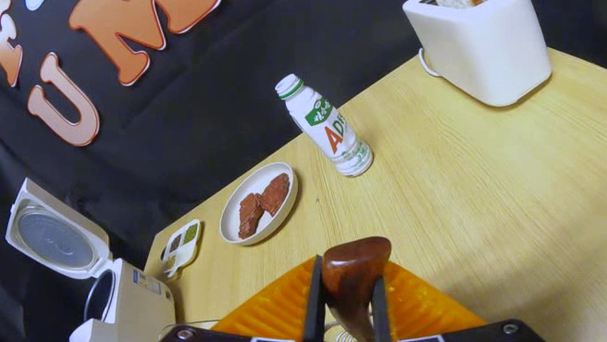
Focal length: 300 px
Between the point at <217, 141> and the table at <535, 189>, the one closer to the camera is the table at <535, 189>.
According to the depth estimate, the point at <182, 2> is fifty-five centimetres from the camera.
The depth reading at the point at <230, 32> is sixty-two centimetres.
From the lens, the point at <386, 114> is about fifty-two centimetres away.
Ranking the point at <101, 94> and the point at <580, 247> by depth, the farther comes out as the point at <101, 94>.
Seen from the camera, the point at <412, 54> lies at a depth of sixty-seven centimetres.
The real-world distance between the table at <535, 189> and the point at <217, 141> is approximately seventy-six centimetres.
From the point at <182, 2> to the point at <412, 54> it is sixty centimetres.
